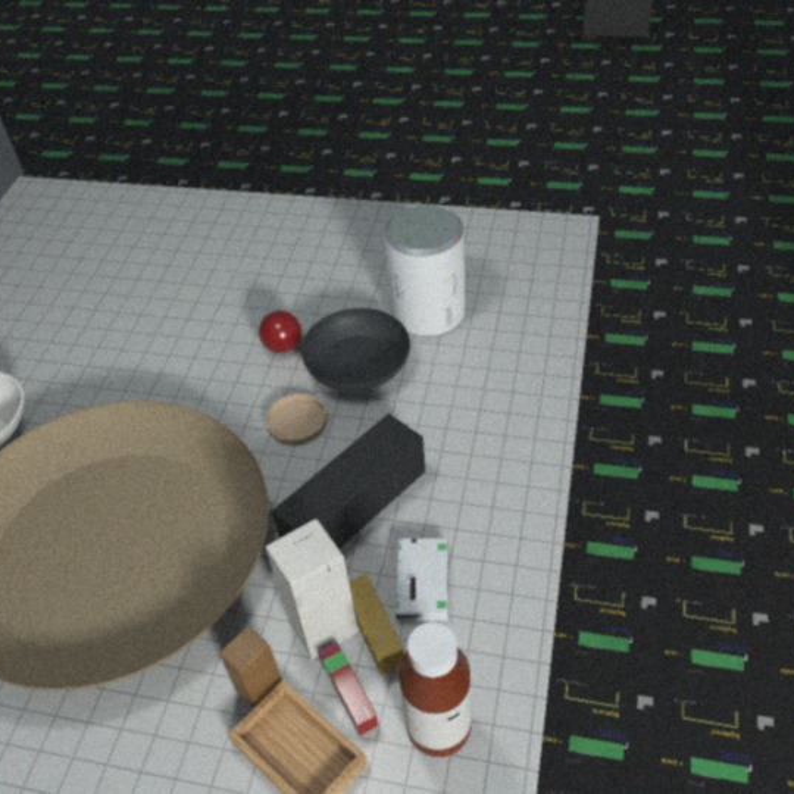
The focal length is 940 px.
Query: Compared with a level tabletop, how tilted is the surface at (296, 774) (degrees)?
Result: around 0°
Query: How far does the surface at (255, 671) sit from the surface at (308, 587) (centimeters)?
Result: around 7.4 centimeters
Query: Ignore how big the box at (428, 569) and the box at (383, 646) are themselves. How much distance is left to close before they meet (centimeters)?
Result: around 0.8 centimeters
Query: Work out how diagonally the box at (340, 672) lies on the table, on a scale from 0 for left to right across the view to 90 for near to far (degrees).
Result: around 62°
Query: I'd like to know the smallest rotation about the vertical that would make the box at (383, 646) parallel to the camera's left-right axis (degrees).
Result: around 66°
